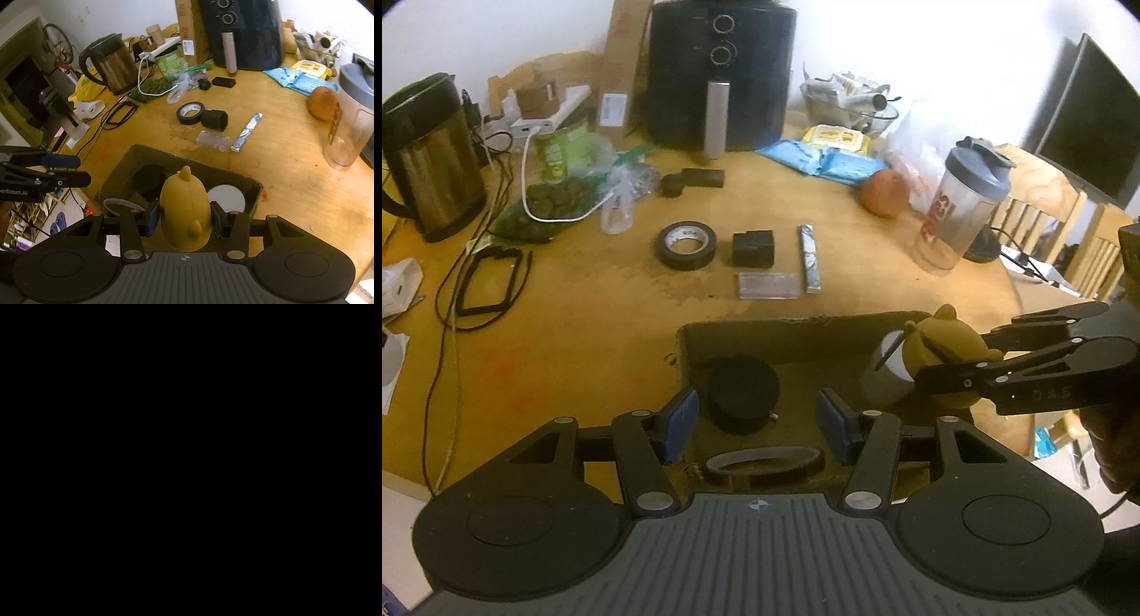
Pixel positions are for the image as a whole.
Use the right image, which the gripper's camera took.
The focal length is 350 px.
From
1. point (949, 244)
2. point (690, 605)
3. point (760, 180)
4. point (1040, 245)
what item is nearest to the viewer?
point (690, 605)

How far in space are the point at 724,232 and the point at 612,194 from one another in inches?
6.97

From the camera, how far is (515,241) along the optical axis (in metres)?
0.403

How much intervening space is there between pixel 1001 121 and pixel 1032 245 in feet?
1.641

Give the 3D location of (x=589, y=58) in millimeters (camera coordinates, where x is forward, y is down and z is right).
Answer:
(633, -650, -425)

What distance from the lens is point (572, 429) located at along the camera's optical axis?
0.282 feet

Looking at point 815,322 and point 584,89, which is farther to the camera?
point 584,89

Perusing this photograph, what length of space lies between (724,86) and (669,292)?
0.323 metres

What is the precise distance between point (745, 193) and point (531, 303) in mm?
346

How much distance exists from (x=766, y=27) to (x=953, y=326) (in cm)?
51.4

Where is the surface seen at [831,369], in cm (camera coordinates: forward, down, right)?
(34.5, 5.3, 7.4)

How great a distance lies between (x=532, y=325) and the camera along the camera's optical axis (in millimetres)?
336

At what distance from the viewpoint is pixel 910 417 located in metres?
0.314

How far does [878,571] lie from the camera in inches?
1.62

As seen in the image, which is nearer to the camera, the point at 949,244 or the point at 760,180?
the point at 949,244

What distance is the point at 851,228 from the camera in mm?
501

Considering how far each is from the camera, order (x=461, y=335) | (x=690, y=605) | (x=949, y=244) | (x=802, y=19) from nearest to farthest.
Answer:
(x=690, y=605), (x=461, y=335), (x=949, y=244), (x=802, y=19)

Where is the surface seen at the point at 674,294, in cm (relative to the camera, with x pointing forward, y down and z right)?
(38.6, -2.4, -9.3)

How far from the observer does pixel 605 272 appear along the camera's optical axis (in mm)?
393

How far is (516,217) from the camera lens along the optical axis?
1.262ft

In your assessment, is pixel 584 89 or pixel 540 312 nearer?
pixel 540 312

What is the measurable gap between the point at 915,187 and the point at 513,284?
63.6 centimetres

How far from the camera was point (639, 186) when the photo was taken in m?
0.478
